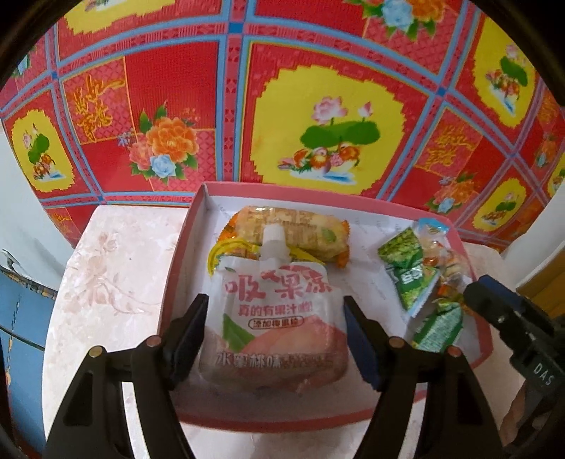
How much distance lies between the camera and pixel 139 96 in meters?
0.103

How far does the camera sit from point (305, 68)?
0.100 m

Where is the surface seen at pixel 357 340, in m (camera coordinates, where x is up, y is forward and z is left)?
(-0.045, 0.084, -0.038)

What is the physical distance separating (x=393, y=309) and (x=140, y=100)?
25.6 cm

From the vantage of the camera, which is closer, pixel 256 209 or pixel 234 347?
pixel 234 347

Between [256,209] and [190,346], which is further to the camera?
[256,209]

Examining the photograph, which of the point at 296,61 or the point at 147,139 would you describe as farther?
the point at 147,139

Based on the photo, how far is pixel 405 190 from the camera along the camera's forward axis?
0.593ft

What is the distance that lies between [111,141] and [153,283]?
0.122 metres

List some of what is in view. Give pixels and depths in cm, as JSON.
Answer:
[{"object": "soft jelly pouch", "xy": [272, 318], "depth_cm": 9.4}, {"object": "pink box", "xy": [184, 247], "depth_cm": 14.0}]

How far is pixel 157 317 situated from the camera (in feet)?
0.432

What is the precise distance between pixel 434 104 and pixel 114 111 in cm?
24.1

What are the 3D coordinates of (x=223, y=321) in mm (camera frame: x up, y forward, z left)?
(-37, 91, 23)

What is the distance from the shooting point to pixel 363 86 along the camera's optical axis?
0.350 feet

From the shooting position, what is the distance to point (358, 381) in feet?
0.400

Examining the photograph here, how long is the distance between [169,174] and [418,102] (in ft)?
0.686

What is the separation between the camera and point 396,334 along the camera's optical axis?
0.476 feet

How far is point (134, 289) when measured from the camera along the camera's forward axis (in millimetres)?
139
